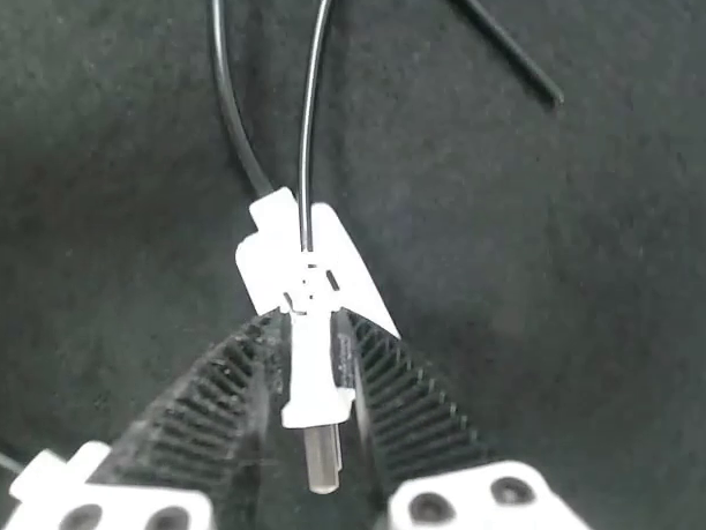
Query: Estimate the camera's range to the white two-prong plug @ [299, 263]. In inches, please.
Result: 5.2
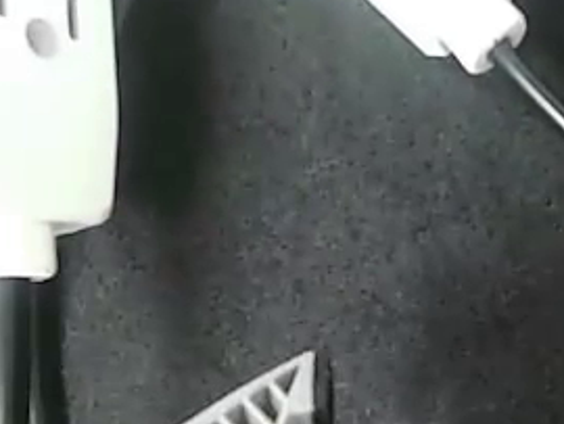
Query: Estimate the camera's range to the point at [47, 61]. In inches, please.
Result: 5.3
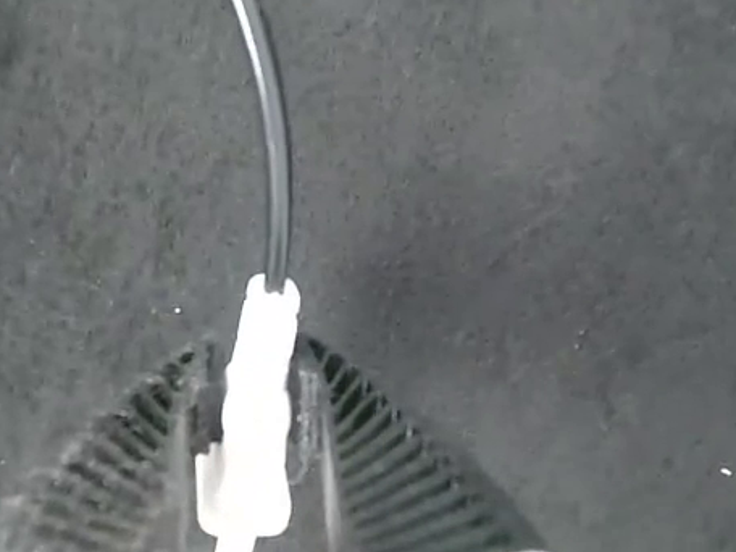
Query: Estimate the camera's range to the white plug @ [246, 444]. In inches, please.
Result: 4.7
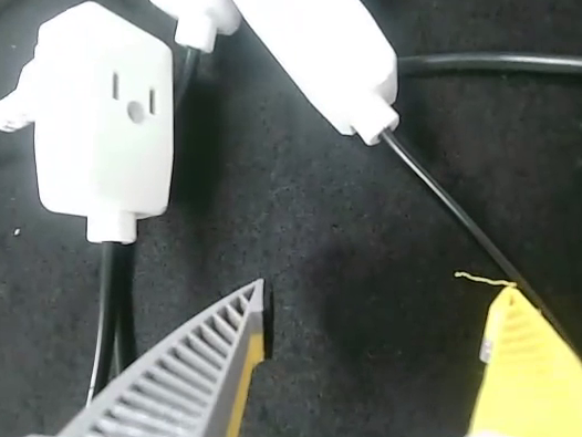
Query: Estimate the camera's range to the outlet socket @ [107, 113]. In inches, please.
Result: 4.7
